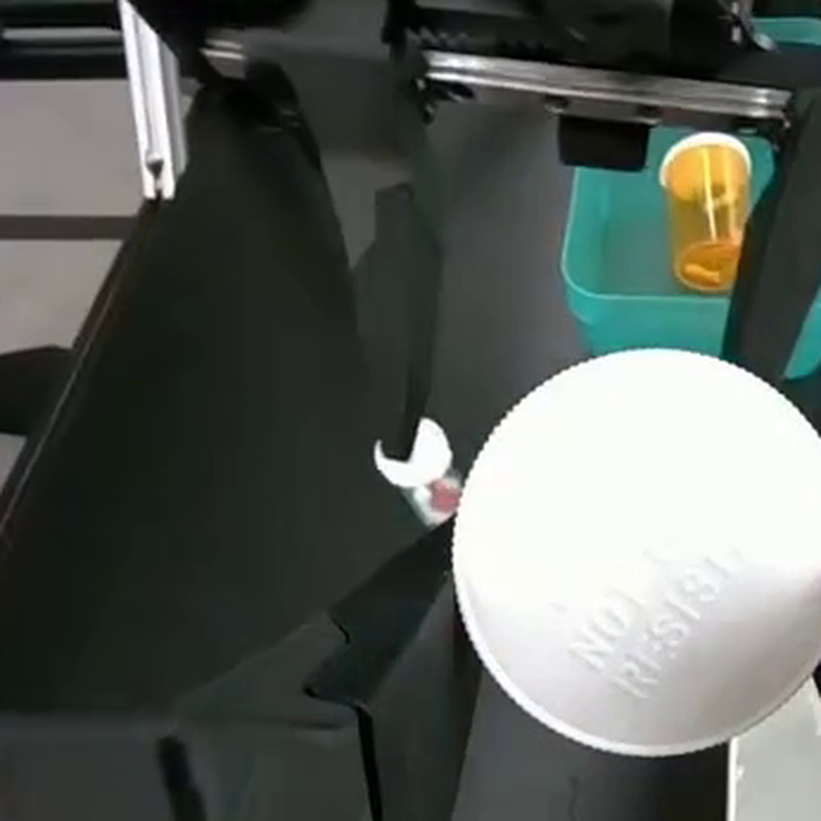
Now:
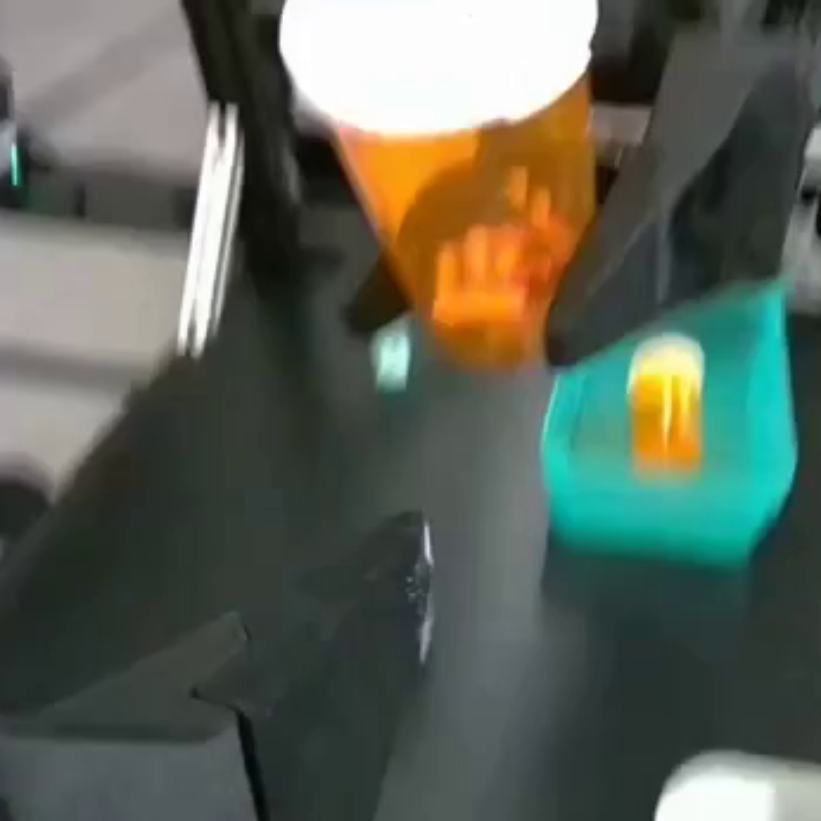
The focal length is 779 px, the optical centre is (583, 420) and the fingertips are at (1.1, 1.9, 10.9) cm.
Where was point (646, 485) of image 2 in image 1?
[693, 304]
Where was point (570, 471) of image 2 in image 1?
[601, 297]
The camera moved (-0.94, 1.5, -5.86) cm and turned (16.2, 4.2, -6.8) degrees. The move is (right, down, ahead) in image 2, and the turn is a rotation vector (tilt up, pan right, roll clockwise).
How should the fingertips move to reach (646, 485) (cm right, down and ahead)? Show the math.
Same point in image 1: (693, 304)
Lens distortion: small
Without the rotation = (693, 304) rotated by (-16.2, -4.2, 6.8) degrees = (635, 536)
Disparity in y = 536 - 485 = 51 px
Pixels from centre = 536 - 420 = 116 px
Depth = (focal length * move down - pixels from centre * move ahead) / disparity = (779 * 1.5 - 116 * (-5.86)) / 51 = (1168.5 - (-679.76)) / 51 = 1848.26 / 51 = 36.2 cm
Right of the camera = (x - centre x) * depth / focal length = (646 - 583) * 36.2 / 779 = 2.9 cm
Down from the camera = (y - centre y) * depth / focal length = (485 - 420) * 36.2 / 779 = 3.0 cm
Offset = (right, down, depth) - fingertips = (2.9, 3.0, 36.2) - (1.1, 1.9, 10.9) = (1.8, 1.1, 25.3) cm
Between the fingers? no
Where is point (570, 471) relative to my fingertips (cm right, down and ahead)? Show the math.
Same point in image 1: (601, 297)
Lens distortion: small
Without the rotation = (601, 297) rotated by (-16.2, -4.2, 6.8) degrees = (545, 518)
Disparity in y = 518 - 471 = 47 px
Pixels from centre = 518 - 420 = 98 px
Depth = (focal length * move down - pixels from centre * move ahead) / disparity = (779 * 1.5 - 98 * (-5.86)) / 47 = (1168.5 - (-574.28)) / 47 = 1742.78 / 47 = 37.1 cm
Right of the camera = (x - centre x) * depth / focal length = (570 - 583) * 37.1 / 779 = -0.6 cm
Down from the camera = (y - centre y) * depth / focal length = (471 - 420) * 37.1 / 779 = 2.4 cm
Offset = (right, down, depth) - fingertips = (-0.6, 2.4, 37.1) - (1.1, 1.9, 10.9) = (-1.7, 0.5, 26.2) cm
Between the fingers? no
